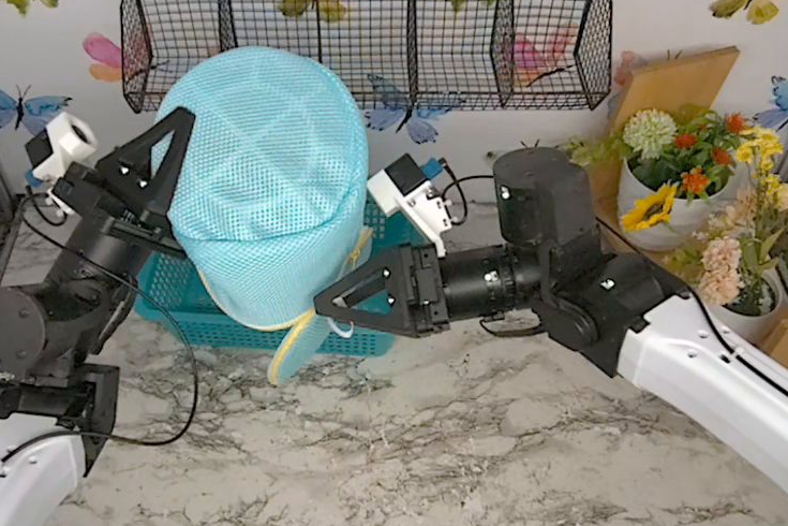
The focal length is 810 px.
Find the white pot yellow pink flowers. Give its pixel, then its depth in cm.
(731, 254), 87.0 cm
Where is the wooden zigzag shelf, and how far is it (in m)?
(692, 83), 0.999 m
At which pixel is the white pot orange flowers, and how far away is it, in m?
(674, 166), 0.992 m
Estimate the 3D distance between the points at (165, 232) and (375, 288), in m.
0.21
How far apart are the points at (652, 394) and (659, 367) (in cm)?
2.9
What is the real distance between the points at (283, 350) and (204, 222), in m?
0.17
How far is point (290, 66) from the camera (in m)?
0.61
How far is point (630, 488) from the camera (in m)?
0.94
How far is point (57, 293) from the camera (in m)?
0.56
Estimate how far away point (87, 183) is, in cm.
58.2
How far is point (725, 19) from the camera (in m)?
1.04
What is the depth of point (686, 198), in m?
0.98
